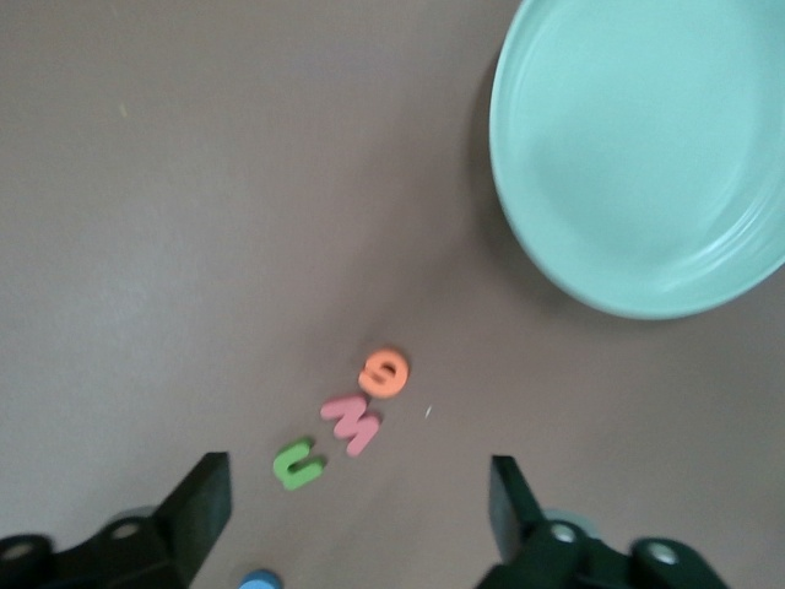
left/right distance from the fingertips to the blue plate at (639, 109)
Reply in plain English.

Measured left/right from the fingertips, the blue plate at (639, 109) sits 14.3 centimeters to the right.

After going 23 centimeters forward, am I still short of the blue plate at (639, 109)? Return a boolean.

False

